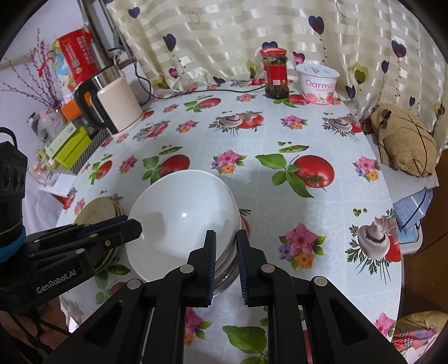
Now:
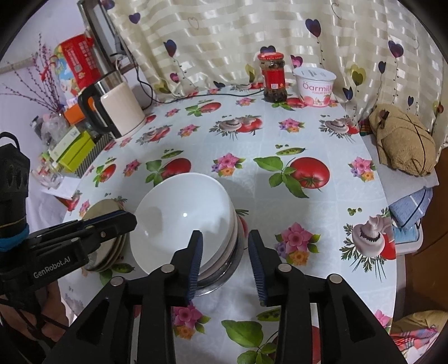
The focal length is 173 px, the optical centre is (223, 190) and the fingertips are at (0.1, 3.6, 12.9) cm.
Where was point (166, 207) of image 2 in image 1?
[164, 206]
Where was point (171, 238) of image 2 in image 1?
[171, 239]
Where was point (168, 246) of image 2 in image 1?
[167, 247]
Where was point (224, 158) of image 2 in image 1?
[224, 155]
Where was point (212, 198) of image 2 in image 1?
[214, 196]
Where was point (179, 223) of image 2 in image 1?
[178, 223]
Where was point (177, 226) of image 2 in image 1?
[176, 226]
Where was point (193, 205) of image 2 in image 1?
[193, 204]
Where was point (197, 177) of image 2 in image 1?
[197, 174]
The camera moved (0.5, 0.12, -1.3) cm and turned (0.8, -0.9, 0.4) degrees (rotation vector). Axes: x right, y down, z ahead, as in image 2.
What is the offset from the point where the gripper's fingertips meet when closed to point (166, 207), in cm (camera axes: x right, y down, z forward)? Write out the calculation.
Same point in image 1: (164, 206)
Lens distortion: small
Corrected for the turn = (164, 206) rotated by (-0.8, 0.9, -0.4) degrees = (167, 209)
Disparity in y = 209 - 207 = 2 px, too small to triangulate
Depth ≈ 18.6 cm
Right of the camera ≈ -6.4 cm
Down from the camera ≈ 1.8 cm
From the fingertips = (right, down, depth) - fingertips = (-6.4, 1.8, 18.6) - (0.1, 3.6, 12.9) = (-6.5, -1.8, 5.7) cm
Between the fingers? no
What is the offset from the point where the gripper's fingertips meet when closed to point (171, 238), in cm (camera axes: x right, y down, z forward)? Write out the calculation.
Same point in image 1: (171, 239)
Lens distortion: small
Corrected for the turn = (171, 239) rotated by (-0.8, 0.9, -0.4) degrees = (174, 242)
Disparity in y = 242 - 238 = 4 px, too small to triangulate
Depth ≈ 17.4 cm
Right of the camera ≈ -5.5 cm
Down from the camera ≈ 5.1 cm
From the fingertips = (right, down, depth) - fingertips = (-5.5, 5.1, 17.4) - (0.1, 3.6, 12.9) = (-5.6, 1.5, 4.5) cm
Between the fingers? no
